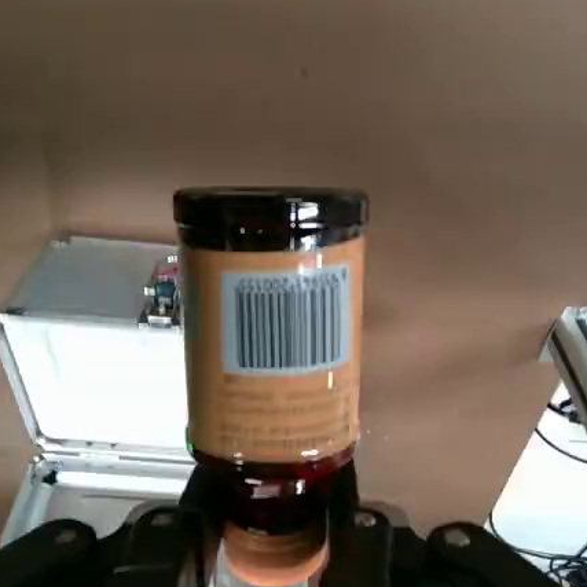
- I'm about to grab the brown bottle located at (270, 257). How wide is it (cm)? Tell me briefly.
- For the brown bottle located at (270, 257), the width is 3.9 cm.
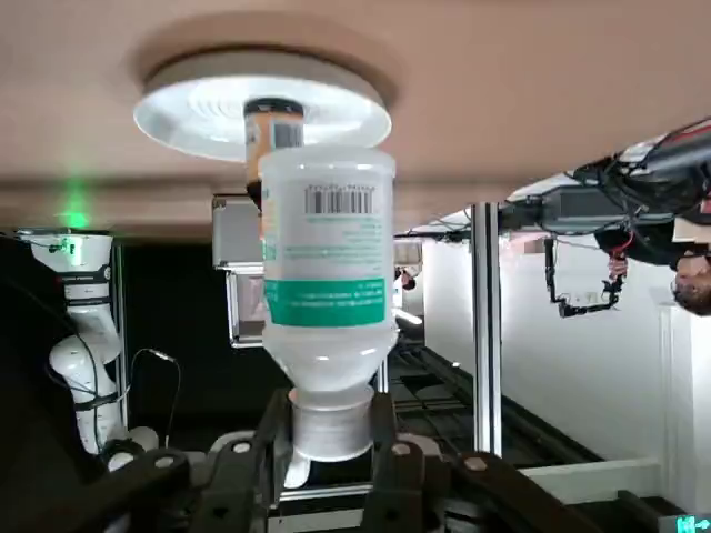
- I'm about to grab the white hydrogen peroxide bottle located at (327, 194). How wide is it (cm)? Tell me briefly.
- For the white hydrogen peroxide bottle located at (327, 194), the width is 3.8 cm.
